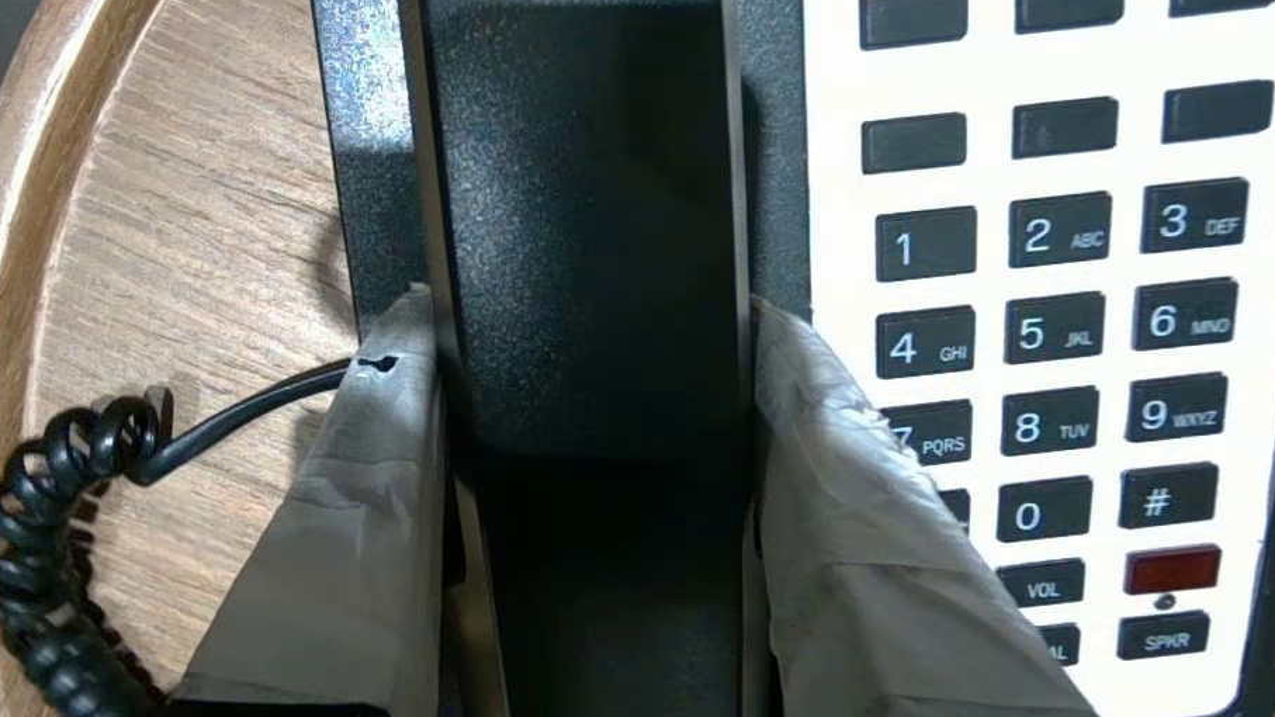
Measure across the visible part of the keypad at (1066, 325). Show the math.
True span ≈ 1.5 cm
Edges: (1005, 332), (1102, 322)
Span in pixels = √((1102 − 1005)² + (332 − 322)²) = 98 px
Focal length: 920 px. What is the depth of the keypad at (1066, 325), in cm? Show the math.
Depth = focal length × true span ÷ span in pixels = 920 × 1.5 ÷ 98 = 14.1 cm
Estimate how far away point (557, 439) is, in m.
0.09
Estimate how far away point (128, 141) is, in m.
0.19
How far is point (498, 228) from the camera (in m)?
0.09
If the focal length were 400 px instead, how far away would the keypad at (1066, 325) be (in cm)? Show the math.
Depth = focal length × true span ÷ span in pixels = 400 × 1.5 ÷ 98 = 6.1 cm
